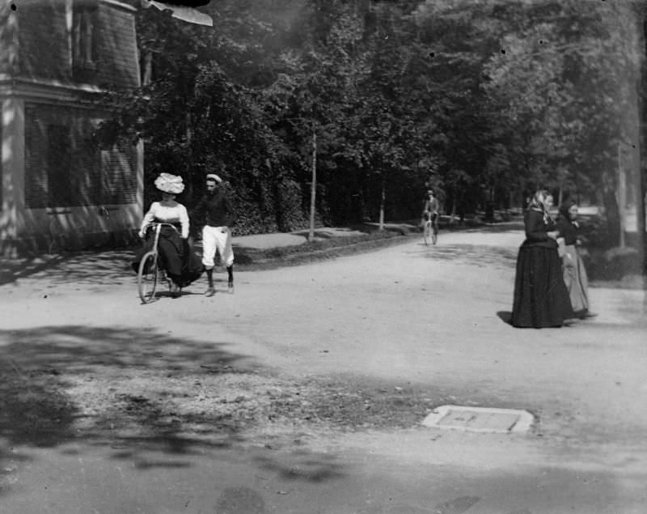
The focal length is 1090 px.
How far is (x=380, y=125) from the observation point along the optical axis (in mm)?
36094

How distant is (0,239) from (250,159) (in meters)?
5.43

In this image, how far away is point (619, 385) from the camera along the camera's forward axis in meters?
9.06

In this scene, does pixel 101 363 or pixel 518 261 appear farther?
pixel 518 261

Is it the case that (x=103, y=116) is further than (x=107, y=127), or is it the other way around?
(x=103, y=116)

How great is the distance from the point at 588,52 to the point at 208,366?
12.1 m

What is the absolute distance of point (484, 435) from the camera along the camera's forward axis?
23.6 feet

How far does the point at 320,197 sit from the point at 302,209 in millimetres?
2755

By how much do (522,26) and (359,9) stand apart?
12.6 meters

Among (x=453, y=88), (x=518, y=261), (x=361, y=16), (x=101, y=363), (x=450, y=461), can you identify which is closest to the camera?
(x=450, y=461)

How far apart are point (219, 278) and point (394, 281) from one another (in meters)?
3.03

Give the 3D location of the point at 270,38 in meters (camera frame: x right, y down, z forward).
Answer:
(-1.00, -4.12, 20.62)

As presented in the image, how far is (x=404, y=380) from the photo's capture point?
9391mm

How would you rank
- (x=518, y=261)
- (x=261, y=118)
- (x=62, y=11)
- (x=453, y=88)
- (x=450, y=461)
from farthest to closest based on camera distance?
(x=453, y=88), (x=62, y=11), (x=261, y=118), (x=518, y=261), (x=450, y=461)

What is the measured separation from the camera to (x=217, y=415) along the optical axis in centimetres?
776

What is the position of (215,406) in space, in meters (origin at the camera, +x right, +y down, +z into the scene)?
(-0.80, 1.10, 8.05)

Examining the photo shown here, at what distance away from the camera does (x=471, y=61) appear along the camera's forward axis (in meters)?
24.5

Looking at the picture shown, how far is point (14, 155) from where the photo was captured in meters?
23.1

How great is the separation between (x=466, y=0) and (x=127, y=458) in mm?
15818

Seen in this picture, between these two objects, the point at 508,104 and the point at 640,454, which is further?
the point at 508,104

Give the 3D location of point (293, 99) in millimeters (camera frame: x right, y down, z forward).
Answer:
(-709, -3767, 26219)

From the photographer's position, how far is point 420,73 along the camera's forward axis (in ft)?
140

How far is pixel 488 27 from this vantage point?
68.3 feet
